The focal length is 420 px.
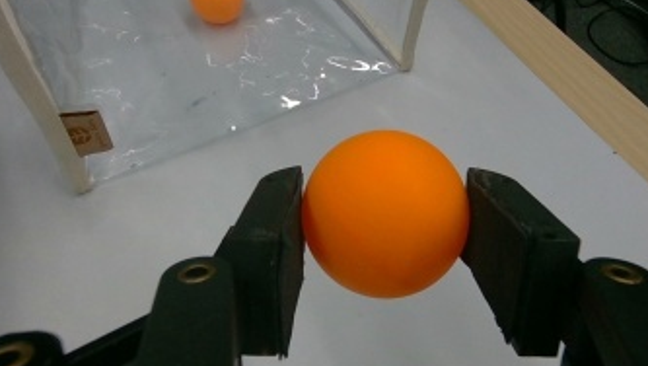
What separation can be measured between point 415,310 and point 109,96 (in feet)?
0.808

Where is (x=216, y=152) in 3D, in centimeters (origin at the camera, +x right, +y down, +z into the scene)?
(-7.0, -2.0, 28.2)

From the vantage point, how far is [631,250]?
269 mm

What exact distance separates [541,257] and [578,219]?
0.828ft

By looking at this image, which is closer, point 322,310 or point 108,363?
point 108,363

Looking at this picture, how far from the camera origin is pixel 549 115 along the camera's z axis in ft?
1.060

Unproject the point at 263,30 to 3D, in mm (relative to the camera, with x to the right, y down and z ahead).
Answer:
(-48, -124, 345)

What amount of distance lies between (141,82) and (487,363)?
11.35 inches

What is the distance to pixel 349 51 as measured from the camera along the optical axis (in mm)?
340

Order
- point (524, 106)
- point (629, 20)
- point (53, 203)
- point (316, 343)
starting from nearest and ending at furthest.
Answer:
1. point (316, 343)
2. point (53, 203)
3. point (524, 106)
4. point (629, 20)

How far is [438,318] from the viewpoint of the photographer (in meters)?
0.239

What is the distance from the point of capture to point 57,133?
221 mm

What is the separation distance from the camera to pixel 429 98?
322 millimetres

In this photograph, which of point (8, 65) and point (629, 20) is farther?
point (629, 20)

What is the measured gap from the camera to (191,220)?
257 mm

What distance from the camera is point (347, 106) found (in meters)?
0.311

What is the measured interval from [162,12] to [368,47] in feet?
0.552

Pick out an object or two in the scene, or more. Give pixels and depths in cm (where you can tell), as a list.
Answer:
- wooden strip (600, 90): 37.1 cm
- orange ball (384, 213): 7.9 cm
- clear bag (181, 30)
- small brown label (86, 131): 23.1 cm
